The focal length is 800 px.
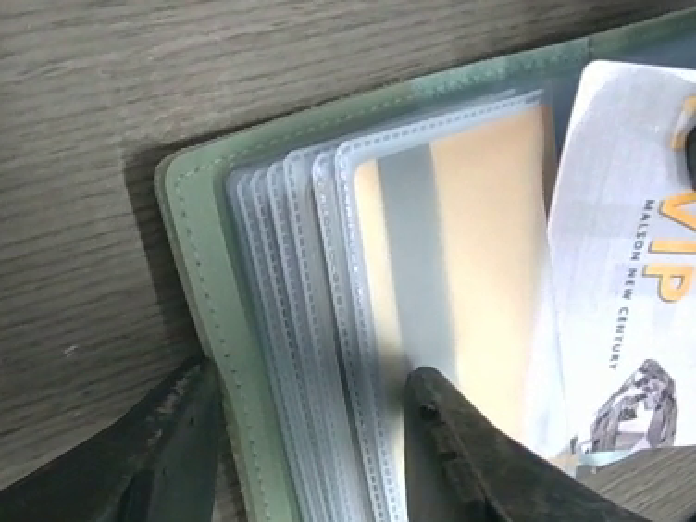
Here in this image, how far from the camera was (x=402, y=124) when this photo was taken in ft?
0.486

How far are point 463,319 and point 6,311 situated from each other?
0.281 ft

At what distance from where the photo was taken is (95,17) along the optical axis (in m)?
0.128

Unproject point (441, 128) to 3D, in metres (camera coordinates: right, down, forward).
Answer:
(0.017, -0.024, 0.149)

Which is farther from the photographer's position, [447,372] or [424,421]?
[447,372]

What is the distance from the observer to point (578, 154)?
0.161m

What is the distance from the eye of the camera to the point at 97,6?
12.8 cm

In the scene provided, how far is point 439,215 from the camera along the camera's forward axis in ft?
0.502

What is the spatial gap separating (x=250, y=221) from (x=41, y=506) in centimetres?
7.0

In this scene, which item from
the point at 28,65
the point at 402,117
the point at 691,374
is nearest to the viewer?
the point at 28,65

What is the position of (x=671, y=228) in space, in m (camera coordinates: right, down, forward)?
(0.068, -0.007, 0.171)

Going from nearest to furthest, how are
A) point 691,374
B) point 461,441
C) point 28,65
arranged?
1. point 461,441
2. point 28,65
3. point 691,374

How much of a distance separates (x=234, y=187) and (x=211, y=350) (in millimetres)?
30

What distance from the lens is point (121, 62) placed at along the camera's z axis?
131 mm

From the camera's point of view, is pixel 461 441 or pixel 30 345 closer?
pixel 461 441

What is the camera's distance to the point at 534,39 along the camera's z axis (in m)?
0.179

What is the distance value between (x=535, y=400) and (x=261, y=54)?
0.094 meters

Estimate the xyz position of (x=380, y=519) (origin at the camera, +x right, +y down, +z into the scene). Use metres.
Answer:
(0.007, 0.053, 0.164)

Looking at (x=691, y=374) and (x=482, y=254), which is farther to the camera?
(x=691, y=374)

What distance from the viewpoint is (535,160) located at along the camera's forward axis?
0.538 ft

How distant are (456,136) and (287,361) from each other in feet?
0.172

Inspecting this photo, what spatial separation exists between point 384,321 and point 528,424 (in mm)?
49

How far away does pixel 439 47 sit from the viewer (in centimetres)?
16.5
